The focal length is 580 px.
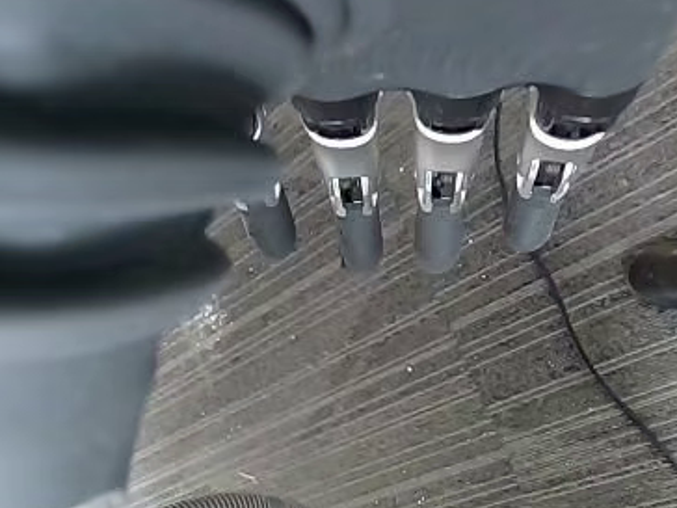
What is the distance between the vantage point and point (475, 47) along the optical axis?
8.9cm

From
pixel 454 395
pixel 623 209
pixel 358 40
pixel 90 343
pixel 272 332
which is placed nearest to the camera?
pixel 90 343

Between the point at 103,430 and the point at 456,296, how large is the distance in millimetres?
647

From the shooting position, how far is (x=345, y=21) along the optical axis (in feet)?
0.24

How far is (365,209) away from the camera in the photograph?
0.595 feet

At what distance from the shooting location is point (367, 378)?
75.9cm

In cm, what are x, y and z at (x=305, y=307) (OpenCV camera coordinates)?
(-4.4, 7.6, 80.1)

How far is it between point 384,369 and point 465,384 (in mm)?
112

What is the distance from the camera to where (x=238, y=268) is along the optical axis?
85.8 cm

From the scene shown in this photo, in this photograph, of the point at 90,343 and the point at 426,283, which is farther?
the point at 426,283

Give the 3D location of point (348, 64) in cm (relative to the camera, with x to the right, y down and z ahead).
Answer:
(0.2, -2.7, 9.0)

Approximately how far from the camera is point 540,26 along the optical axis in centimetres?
8.5

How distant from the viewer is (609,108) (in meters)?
0.13

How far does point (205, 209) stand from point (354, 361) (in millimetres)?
720

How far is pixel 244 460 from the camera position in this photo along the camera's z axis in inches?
34.84

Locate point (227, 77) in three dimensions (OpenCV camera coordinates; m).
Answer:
(-0.010, -0.016, 0.060)

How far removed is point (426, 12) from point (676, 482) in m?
0.66

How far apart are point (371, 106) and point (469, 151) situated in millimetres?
31

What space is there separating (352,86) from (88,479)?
0.232 feet

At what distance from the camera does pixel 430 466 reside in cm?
71.8

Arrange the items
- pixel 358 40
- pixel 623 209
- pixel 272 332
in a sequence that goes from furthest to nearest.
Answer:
pixel 272 332
pixel 623 209
pixel 358 40

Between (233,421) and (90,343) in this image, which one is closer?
(90,343)

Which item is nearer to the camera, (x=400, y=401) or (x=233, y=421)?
(x=400, y=401)
